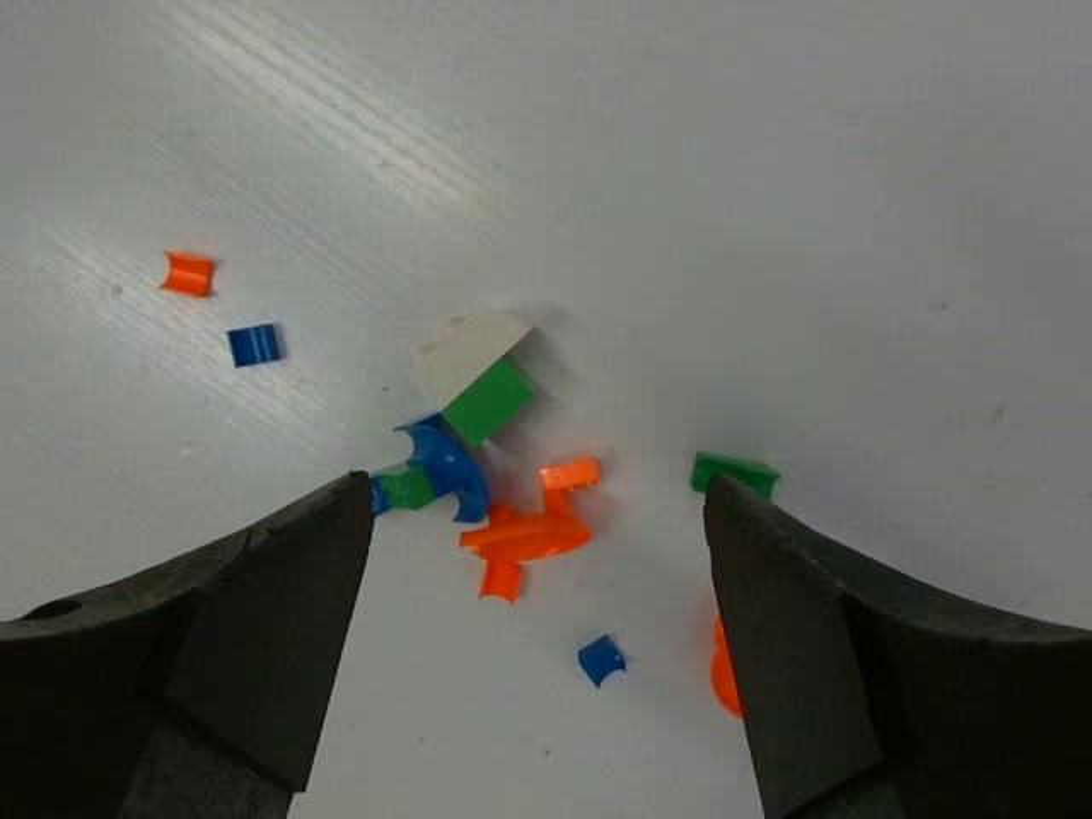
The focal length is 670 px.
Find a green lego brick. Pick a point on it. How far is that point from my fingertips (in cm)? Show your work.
Where the fingertips would meet: at (535, 489), depth ≈ 14.9 cm
Green lego brick: at (502, 391), depth ≈ 25.3 cm
Forward = object depth - fingertip depth = 25.3 - 14.9 = 10.4 cm
Right of the fingertips ≈ -1.6 cm
Down from the fingertips ≈ -2.4 cm
Total distance = sqrt(forward^2 + right^2 + down^2) = sqrt(10.4^2 + (-1.6)^2 + (-2.4)^2) = 10.8 cm
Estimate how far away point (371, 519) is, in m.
0.155
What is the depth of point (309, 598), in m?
0.113
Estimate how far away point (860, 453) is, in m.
0.288
